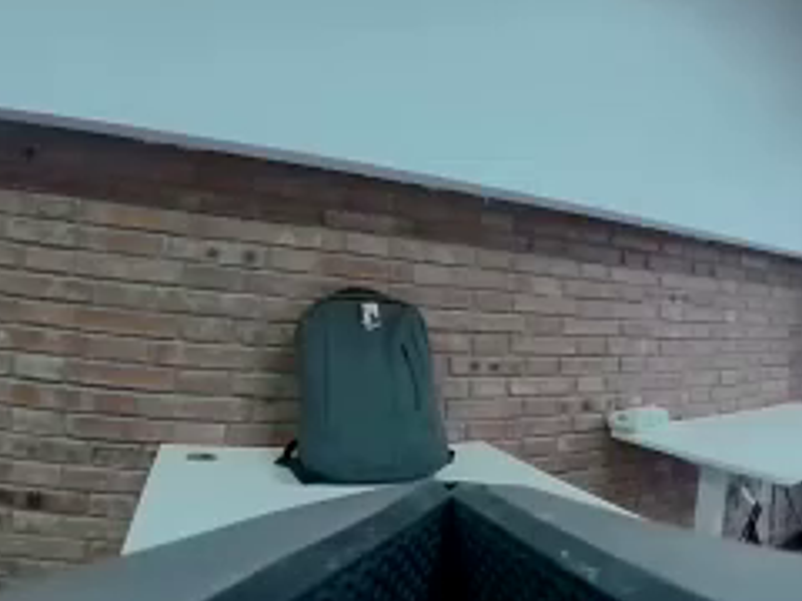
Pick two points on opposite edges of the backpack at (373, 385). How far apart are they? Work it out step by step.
Physical span ≈ 27.2 cm
Edge pixels: (302, 385), (436, 385)
Apparent span = 436 - 302 = 134 px
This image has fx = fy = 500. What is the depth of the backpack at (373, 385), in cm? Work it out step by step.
Depth = focal length × physical span / apparent span = 500 × 27.2 / 134 = 101.5 cm
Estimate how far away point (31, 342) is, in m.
0.904
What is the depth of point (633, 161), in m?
1.465
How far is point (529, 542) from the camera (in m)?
0.081
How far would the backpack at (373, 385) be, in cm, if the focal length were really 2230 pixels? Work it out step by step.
Depth = focal length × physical span / apparent span = 2230 × 27.2 / 134 = 452.7 cm
